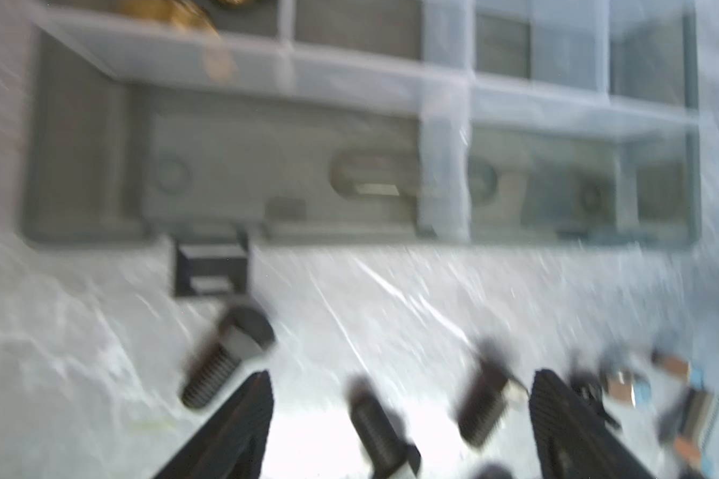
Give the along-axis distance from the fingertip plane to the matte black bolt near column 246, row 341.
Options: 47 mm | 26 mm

47 mm

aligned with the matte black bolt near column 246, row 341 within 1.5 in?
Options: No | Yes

No

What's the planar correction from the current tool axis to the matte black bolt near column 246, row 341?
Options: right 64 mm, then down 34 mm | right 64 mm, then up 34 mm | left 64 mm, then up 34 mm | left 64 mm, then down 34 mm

left 64 mm, then down 34 mm

